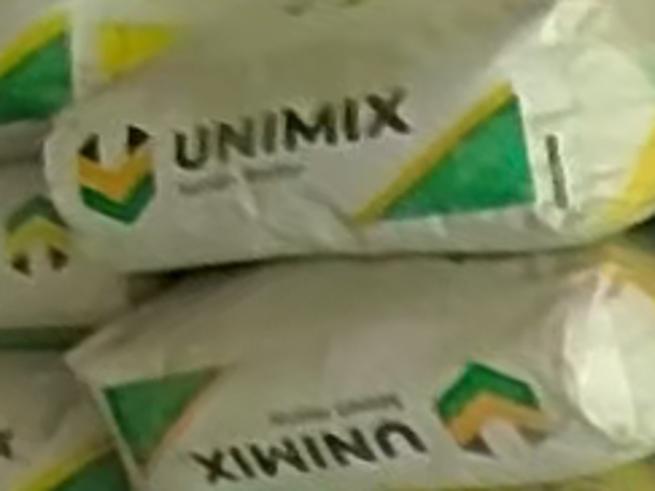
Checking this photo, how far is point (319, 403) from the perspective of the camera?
1073mm

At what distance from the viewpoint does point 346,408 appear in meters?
1.059

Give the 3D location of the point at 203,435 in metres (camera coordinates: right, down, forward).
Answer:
(-0.069, 0.105, 1.109)

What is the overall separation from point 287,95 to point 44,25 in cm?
25.8

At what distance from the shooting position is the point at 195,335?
1.160 meters

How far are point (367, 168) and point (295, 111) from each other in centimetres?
5.2

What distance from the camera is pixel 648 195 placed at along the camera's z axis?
1016 mm

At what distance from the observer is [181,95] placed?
3.622 ft

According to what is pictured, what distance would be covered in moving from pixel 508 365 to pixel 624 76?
15.4cm

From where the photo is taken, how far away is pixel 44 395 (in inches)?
51.33

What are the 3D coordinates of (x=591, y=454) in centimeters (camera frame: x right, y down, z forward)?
(13.2, 10.4, 101.2)

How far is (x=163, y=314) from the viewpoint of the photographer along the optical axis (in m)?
1.183

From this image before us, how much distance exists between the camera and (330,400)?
41.93 inches

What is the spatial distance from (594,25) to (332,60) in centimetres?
13.9

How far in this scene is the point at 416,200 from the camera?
1.029 meters

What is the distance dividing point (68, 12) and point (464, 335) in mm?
387

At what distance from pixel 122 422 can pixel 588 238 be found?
1.017 ft

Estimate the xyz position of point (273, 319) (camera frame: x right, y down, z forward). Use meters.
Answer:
(-0.031, 0.042, 1.126)
